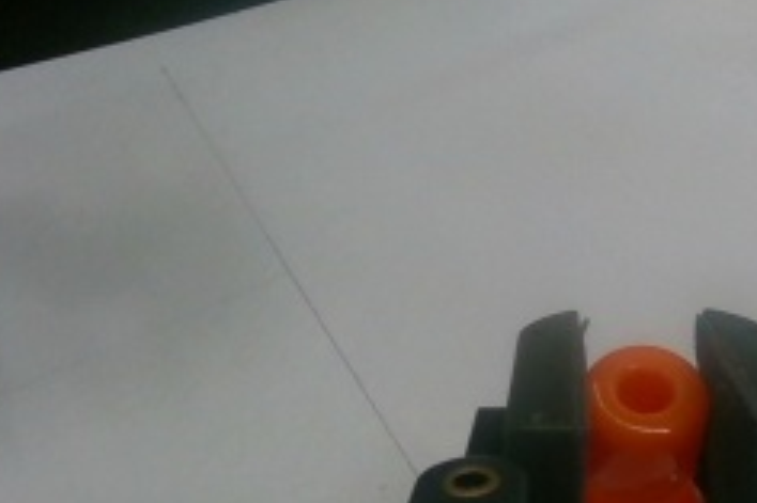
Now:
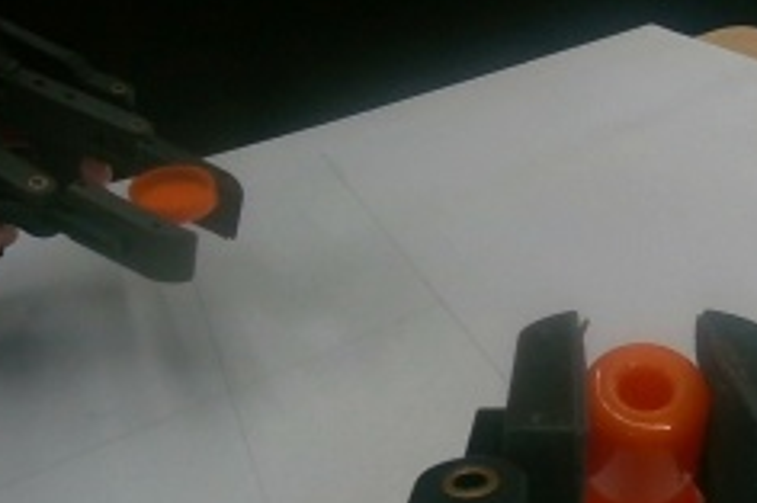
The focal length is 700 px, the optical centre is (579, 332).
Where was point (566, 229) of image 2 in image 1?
[465, 168]
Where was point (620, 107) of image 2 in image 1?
[544, 11]
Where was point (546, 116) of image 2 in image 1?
[452, 22]
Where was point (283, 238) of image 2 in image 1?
[88, 180]
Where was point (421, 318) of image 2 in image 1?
[258, 295]
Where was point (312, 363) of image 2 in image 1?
[96, 363]
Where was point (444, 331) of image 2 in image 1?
[287, 314]
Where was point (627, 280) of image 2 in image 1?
[542, 239]
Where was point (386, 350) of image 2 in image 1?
[203, 343]
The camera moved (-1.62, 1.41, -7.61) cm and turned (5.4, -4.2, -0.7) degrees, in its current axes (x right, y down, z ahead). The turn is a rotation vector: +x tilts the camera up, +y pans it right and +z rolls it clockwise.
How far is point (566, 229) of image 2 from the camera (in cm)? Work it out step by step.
In image 1: (465, 168)
Lens distortion: small
Without the rotation = (465, 168) rotated by (-5.4, 4.2, 0.7) degrees = (520, 236)
Disparity in x = 520 − 566 = -46 px
Pixels from centre = 520 − 579 = -59 px
Depth = (focal length × move right − pixels from centre × move ahead) ÷ disparity = (700 × (-1.62) − (-59) × (-7.61)) ÷ (-46) = (-1134 − 448.99) ÷ (-46) = -1582.99 ÷ (-46) = 34.4 cm
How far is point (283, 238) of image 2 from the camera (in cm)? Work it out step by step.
In image 1: (88, 180)
Lens distortion: small
Without the rotation = (88, 180) rotated by (-5.4, 4.2, 0.7) degrees = (169, 248)
Disparity in x = 169 − 283 = -114 px
Pixels from centre = 169 − 579 = -410 px
Depth = (focal length × move right − pixels from centre × move ahead) ÷ disparity = (700 × (-1.62) − (-410) × (-7.61)) ÷ (-114) = (-1134 − 3120.1) ÷ (-114) = -4254.1 ÷ (-114) = 37.3 cm
